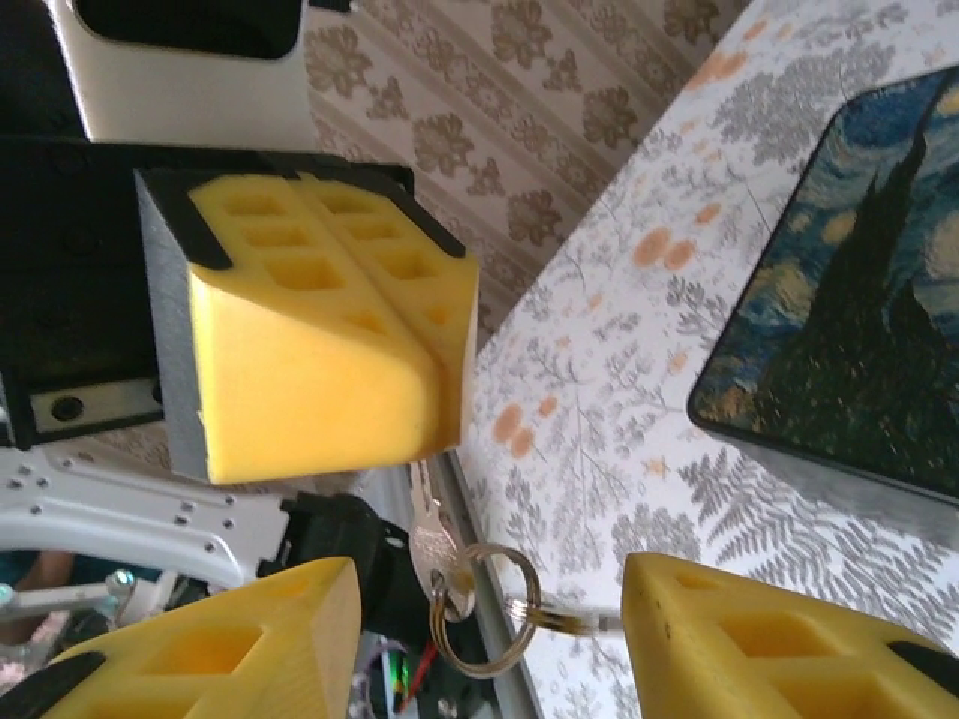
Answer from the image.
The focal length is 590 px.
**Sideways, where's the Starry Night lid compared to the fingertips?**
12.9 cm right

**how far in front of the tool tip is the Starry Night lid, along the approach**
12.3 cm

